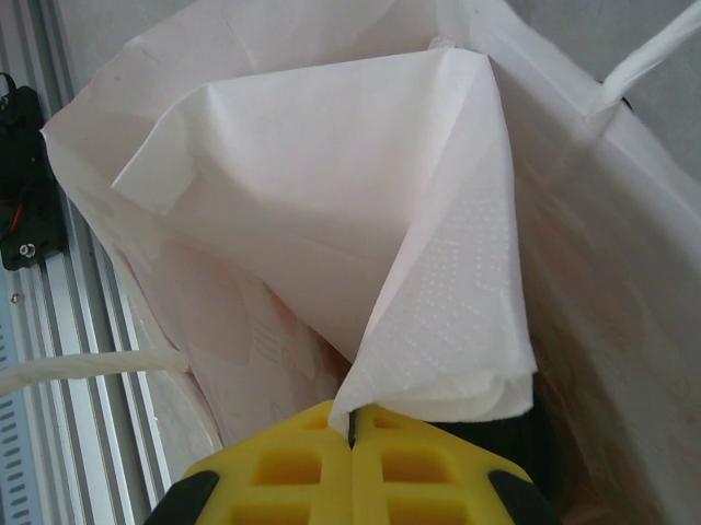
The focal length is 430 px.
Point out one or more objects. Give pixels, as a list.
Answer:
- napkin (360, 197)

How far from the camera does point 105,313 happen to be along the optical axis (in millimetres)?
401

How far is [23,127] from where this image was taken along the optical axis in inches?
17.56

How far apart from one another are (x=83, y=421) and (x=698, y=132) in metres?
0.556

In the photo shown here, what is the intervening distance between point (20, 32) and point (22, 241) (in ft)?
0.837

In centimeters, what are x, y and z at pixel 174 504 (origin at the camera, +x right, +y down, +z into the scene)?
(-2.2, 3.1, 5.6)

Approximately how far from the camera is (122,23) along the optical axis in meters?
0.460

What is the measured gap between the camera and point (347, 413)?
77mm

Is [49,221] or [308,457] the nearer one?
[308,457]

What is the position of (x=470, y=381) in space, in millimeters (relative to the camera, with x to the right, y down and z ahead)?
(19, 18, 66)

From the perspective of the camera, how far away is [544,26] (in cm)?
35.4

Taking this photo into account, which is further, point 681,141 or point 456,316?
point 681,141

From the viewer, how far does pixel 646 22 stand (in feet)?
1.099

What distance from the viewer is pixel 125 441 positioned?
37.5cm

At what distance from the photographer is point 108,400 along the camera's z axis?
1.262 feet

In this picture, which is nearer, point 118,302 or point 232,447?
point 232,447

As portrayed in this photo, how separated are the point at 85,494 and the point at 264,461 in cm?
41.1

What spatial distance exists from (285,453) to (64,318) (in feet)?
1.410
